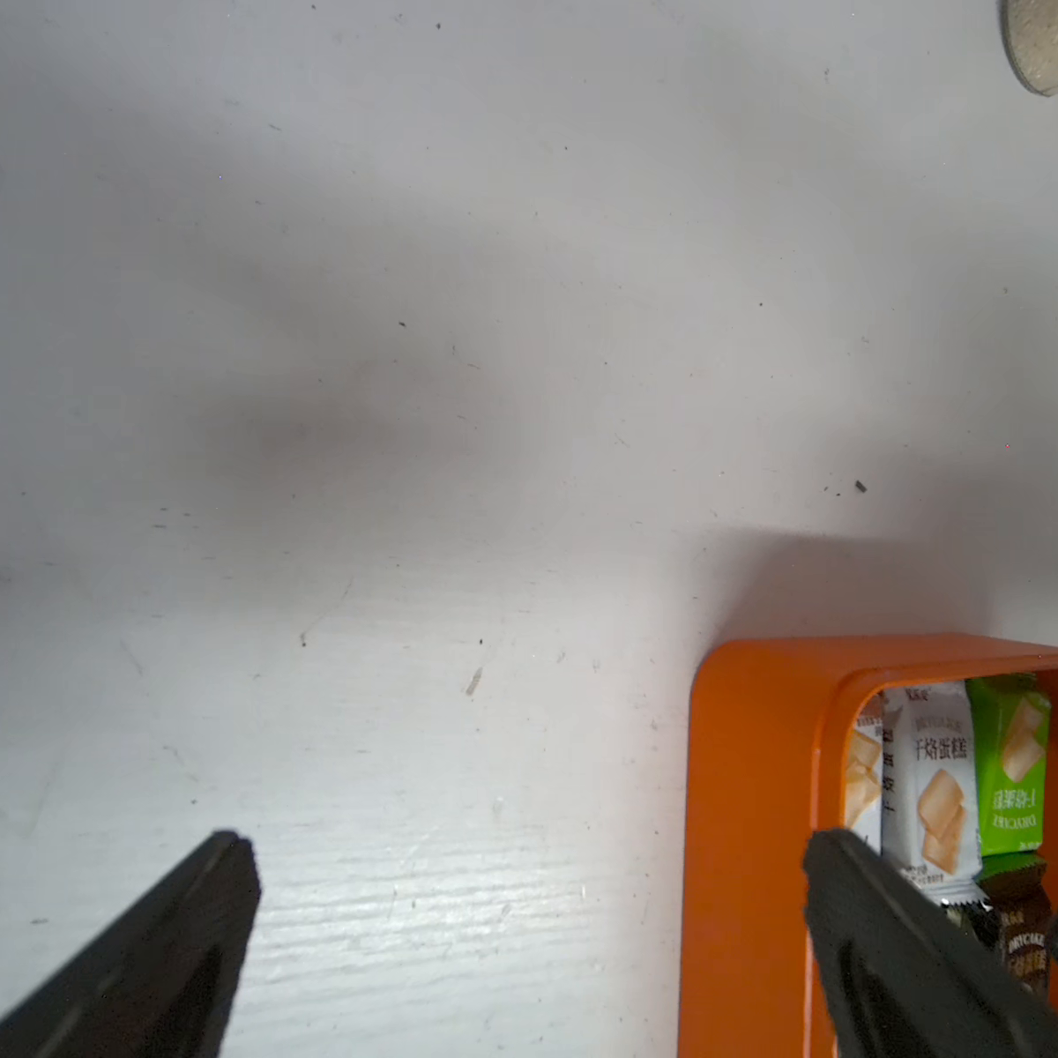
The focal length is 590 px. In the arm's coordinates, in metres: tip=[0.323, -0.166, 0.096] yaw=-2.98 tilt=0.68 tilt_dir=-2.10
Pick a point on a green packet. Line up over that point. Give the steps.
Green packet: at (1011, 707)
Spot straight below the gripper: (401, 718)
Gap right in the image ≈ 0.239 m
Gap up in the image ≈ -0.018 m
Image right, in the arm's axes = (cos(yaw), sin(yaw)) = (cos(-2.98), sin(-2.98)) = (-0.987, -0.161)
Image up, in the arm's axes = (-sin(yaw), cos(yaw)) = (0.161, -0.987)
Move = gap right * image right + gap up * image up = 0.239 * (-0.987, -0.161) + (-0.018) * (0.161, -0.987) = (-0.239, -0.021) m
New position = tip + move = (0.323, -0.166) + (-0.239, -0.021) = (0.084, -0.187) m
Distance to move = sqrt((-0.239)^2 + (-0.021)^2) = 0.240 m
Lined up before the move (within 0.02 m)? 0.240 >= 0.02, so no
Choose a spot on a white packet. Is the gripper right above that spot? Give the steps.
White packet: at (928, 843)
Spot straight below the gripper: (401, 718)
Gap right in the image ≈ 0.179 m
Gap up in the image ≈ -0.054 m
Image right, in the arm's axes = (cos(yaw), sin(yaw)) = (cos(-2.98), sin(-2.98)) = (-0.987, -0.161)
Image up, in the arm's axes = (-sin(yaw), cos(yaw)) = (0.161, -0.987)
Move = gap right * image right + gap up * image up = 0.179 * (-0.987, -0.161) + (-0.054) * (0.161, -0.987) = (-0.185, 0.024) m
New position = tip + move = (0.323, -0.166) + (-0.185, 0.024) = (0.138, -0.142) m
Distance to move = sqrt((-0.185)^2 + 0.024^2) = 0.187 m
Lined up (within 0.02 m)? 0.187 >= 0.02, so no
